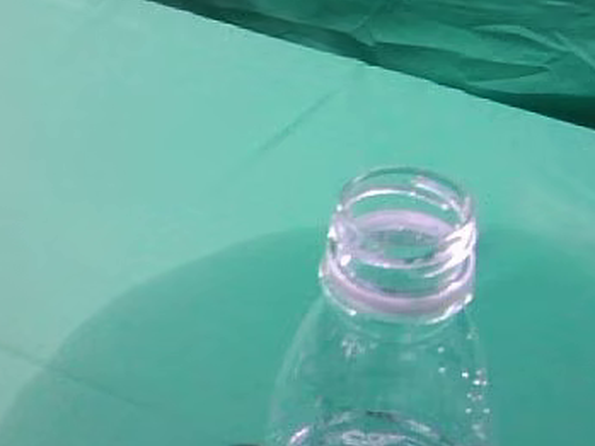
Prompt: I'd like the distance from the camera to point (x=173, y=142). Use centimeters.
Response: 53.5 centimeters.

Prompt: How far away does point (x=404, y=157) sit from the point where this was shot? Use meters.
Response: 0.527 meters.

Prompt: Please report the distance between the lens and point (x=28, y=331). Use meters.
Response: 0.396 meters.

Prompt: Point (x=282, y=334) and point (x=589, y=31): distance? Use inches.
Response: 12.8 inches.

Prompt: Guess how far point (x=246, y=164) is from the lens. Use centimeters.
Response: 51.7 centimeters.

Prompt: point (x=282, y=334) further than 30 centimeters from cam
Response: Yes.

